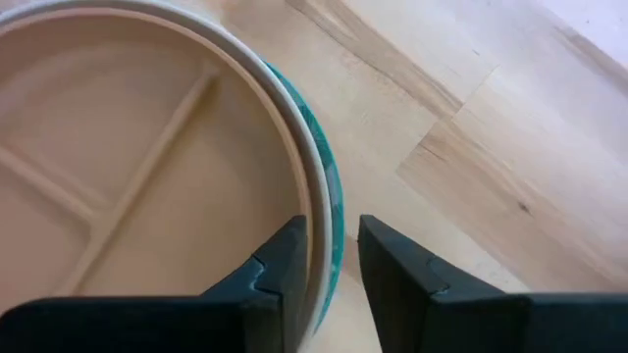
**Question:** i need the depth for the spot at pixel (493, 244)
Round it. Write numbers in words.
**Answer:** Seventeen centimetres.

**Question:** Estimate how far the spot at pixel (548, 27) lies from the spot at pixel (493, 244) in the physical scene. Round it. Write numbers in words.
**Answer:** Thirteen centimetres.

**Question:** the depth at the spot at pixel (149, 218)? Round it. Write numbers in words.
**Answer:** Seventeen centimetres.

**Question:** What's the distance from my viewpoint to the spot at pixel (500, 225)? Round it. Write numbers in words.
**Answer:** Seventeen centimetres.

**Question:** What's the depth of the spot at pixel (574, 226) in this frame? Round it. Write numbers in words.
**Answer:** Seventeen centimetres.

**Question:** How far do you reckon the spot at pixel (500, 225) is from the spot at pixel (574, 226)? Round it. Write numbers in words.
**Answer:** Four centimetres.

**Question:** Does the spot at pixel (475, 245) lie beyond 30 centimetres of the camera? True or false?
**Answer:** False.

**Question:** Let me know the depth of the spot at pixel (548, 27). Round it. Write numbers in words.
**Answer:** Eighteen centimetres.

